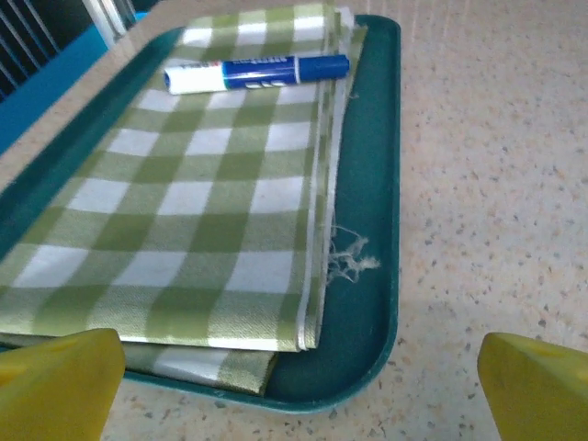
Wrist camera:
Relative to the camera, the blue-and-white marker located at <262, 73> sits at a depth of 24.5 centimeters.
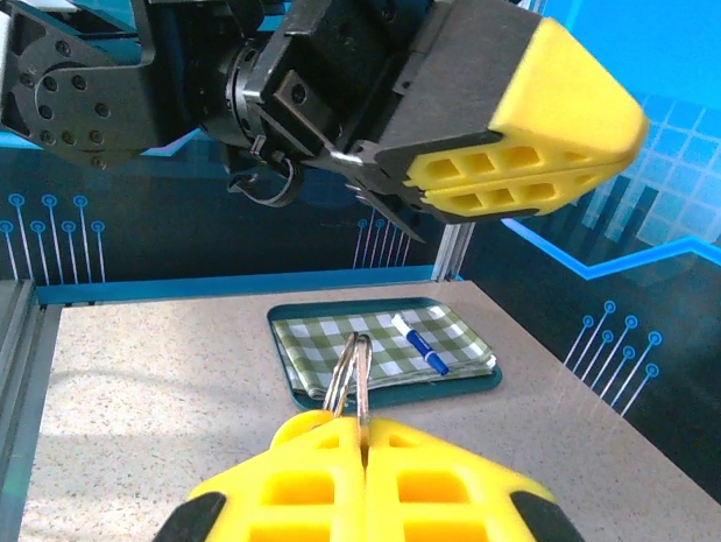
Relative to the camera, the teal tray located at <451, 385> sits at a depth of 62.0 centimeters.
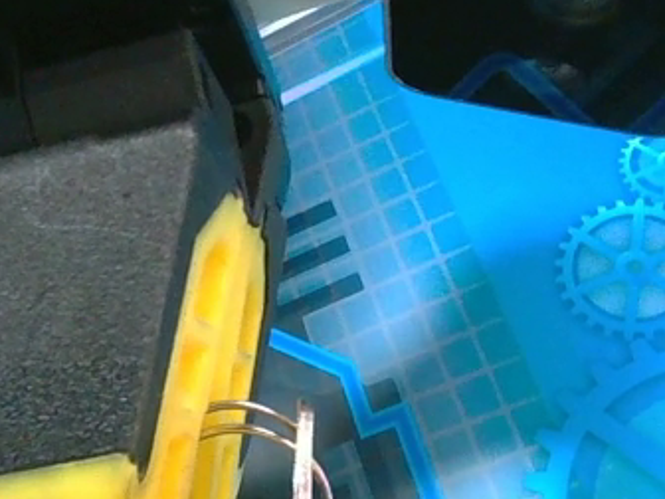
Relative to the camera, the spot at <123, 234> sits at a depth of 7.5 centimeters.
